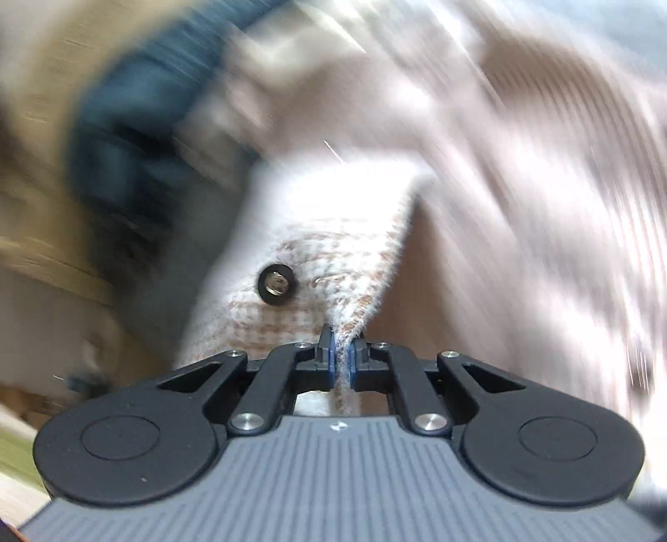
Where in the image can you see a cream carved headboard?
[38, 166]

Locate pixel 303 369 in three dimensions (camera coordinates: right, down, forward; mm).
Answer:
(-10, 33, 89)

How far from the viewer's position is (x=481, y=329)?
0.248m

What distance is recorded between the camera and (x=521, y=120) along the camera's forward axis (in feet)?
0.916

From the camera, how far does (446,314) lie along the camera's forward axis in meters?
0.273

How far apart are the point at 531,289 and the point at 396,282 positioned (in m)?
0.134

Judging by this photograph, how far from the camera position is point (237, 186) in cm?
62.3

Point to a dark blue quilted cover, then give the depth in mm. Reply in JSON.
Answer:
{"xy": [138, 125], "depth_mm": 740}

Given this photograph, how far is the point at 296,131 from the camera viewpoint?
491 millimetres

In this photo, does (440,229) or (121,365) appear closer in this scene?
(440,229)

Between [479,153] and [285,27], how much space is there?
551 mm

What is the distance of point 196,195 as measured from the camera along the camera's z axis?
0.742 m

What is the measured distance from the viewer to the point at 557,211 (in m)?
0.235

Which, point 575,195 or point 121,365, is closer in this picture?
point 575,195

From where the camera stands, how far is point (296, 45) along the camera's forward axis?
51.9 centimetres

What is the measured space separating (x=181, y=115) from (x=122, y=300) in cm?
63.4

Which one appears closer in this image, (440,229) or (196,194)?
(440,229)

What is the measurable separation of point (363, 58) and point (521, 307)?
425 mm

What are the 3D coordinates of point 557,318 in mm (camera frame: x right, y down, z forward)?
(186, 50, 209)

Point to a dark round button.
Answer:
(276,284)
